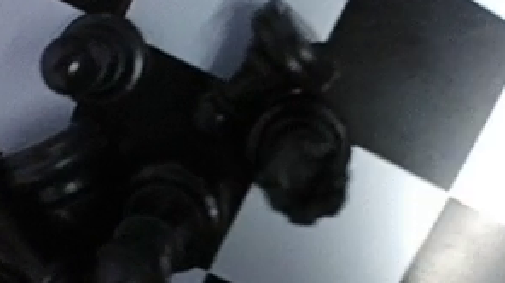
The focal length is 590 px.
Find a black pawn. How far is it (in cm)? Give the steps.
Pixel: (94, 63)
Opposite edges: (62, 94), (132, 24)
Size in the image = √((132 - 62)² + (94 - 24)²) = 99 px
Actual size ≈ 1.5 cm
Distance from the camera = focal length · actual size / size in the image = 590 · 1.5 / 99 = 8.9 cm
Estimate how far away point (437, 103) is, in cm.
9.7
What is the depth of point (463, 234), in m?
0.102
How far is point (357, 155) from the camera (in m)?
0.098
